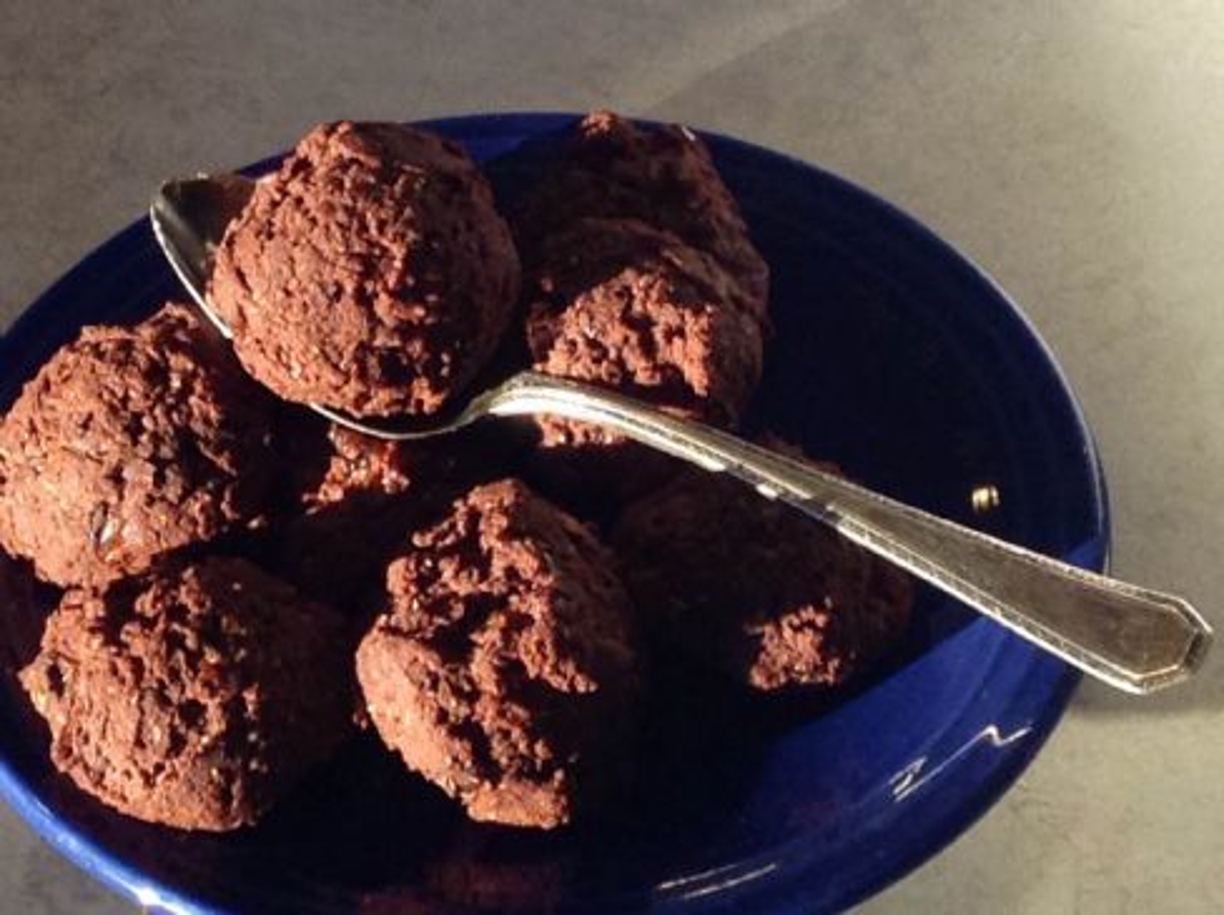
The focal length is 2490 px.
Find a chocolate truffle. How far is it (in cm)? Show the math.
Position in the image: (505, 660)
Opposite edges: (482, 487), (527, 826)
Size in pixels = sqrt((527 - 482)**2 + (826 - 487)**2) = 342 px
Physical size ~ 4.2 cm
Depth = focal length * physical size / size in pixels = 2490 * 4.2 / 342 = 30.6 cm
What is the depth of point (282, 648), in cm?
30.8
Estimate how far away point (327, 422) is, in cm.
33.2
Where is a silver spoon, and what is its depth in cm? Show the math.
Position in the image: (859, 515)
Opposite edges: (151, 214), (1197, 665)
Size in pixels = sqrt((1197 - 151)**2 + (665 - 214)**2) = 1139 px
Physical size ~ 13.9 cm
Depth = focal length * physical size / size in pixels = 2490 * 13.9 / 1139 = 30.4 cm
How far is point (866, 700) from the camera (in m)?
0.321
